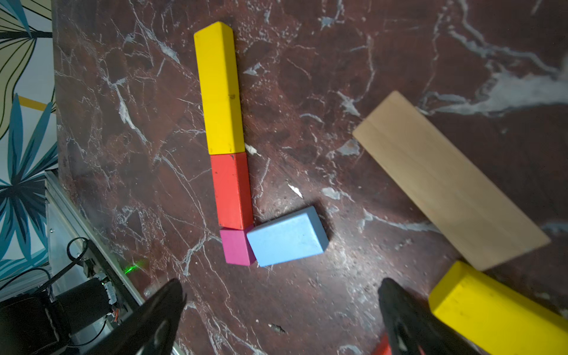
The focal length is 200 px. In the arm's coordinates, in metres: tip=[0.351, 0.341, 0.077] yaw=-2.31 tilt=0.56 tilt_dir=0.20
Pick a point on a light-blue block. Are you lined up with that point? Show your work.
Light-blue block: at (290, 238)
Where the gripper would land: (312, 243)
Error right in the picture: about -0.016 m
Error up in the picture: about -0.001 m
Picture right, in the arm's axes = (cos(yaw), sin(yaw)) = (cos(-2.31), sin(-2.31)) = (-0.674, -0.739)
Picture up, in the arm's axes = (-sin(yaw), cos(yaw)) = (0.739, -0.674)
Move = error right * picture right + error up * picture up = -0.016 * (-0.674, -0.739) + (-0.001) * (0.739, -0.674) = (0.010, 0.012) m
Goal = tip + move = (0.351, 0.341) + (0.010, 0.012) = (0.361, 0.353) m
Length of the move = sqrt(0.010^2 + 0.012^2) = 0.016 m
Lined up (within 0.02 m)? 0.016 < 0.02, so yes
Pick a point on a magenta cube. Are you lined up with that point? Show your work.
Magenta cube: at (239, 255)
Where the gripper would land: (312, 243)
Error right in the picture: about -0.066 m
Error up in the picture: about -0.028 m
Picture right, in the arm's axes = (cos(yaw), sin(yaw)) = (cos(-2.31), sin(-2.31)) = (-0.674, -0.739)
Picture up, in the arm's axes = (-sin(yaw), cos(yaw)) = (0.739, -0.674)
Move = error right * picture right + error up * picture up = -0.066 * (-0.674, -0.739) + (-0.028) * (0.739, -0.674) = (0.024, 0.068) m
Goal = tip + move = (0.351, 0.341) + (0.024, 0.068) = (0.375, 0.409) m
Length of the move = sqrt(0.024^2 + 0.068^2) = 0.072 m
Lined up (within 0.02 m)? 0.072 >= 0.02, so no
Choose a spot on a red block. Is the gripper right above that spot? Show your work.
Red block: at (229, 166)
Where the gripper would land: (312, 243)
Error right in the picture: about -0.072 m
Error up in the picture: about 0.046 m
Picture right, in the arm's axes = (cos(yaw), sin(yaw)) = (cos(-2.31), sin(-2.31)) = (-0.674, -0.739)
Picture up, in the arm's axes = (-sin(yaw), cos(yaw)) = (0.739, -0.674)
Move = error right * picture right + error up * picture up = -0.072 * (-0.674, -0.739) + 0.046 * (0.739, -0.674) = (0.083, 0.022) m
Goal = tip + move = (0.351, 0.341) + (0.083, 0.022) = (0.434, 0.363) m
Length of the move = sqrt(0.083^2 + 0.022^2) = 0.086 m
Lined up (within 0.02 m)? 0.086 >= 0.02, so no
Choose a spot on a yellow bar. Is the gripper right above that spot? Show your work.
Yellow bar: at (214, 40)
Where the gripper would land: (312, 243)
Error right in the picture: about -0.079 m
Error up in the picture: about 0.135 m
Picture right, in the arm's axes = (cos(yaw), sin(yaw)) = (cos(-2.31), sin(-2.31)) = (-0.674, -0.739)
Picture up, in the arm's axes = (-sin(yaw), cos(yaw)) = (0.739, -0.674)
Move = error right * picture right + error up * picture up = -0.079 * (-0.674, -0.739) + 0.135 * (0.739, -0.674) = (0.153, -0.033) m
Goal = tip + move = (0.351, 0.341) + (0.153, -0.033) = (0.504, 0.308) m
Length of the move = sqrt(0.153^2 + (-0.033)^2) = 0.157 m
Lined up (within 0.02 m)? 0.157 >= 0.02, so no
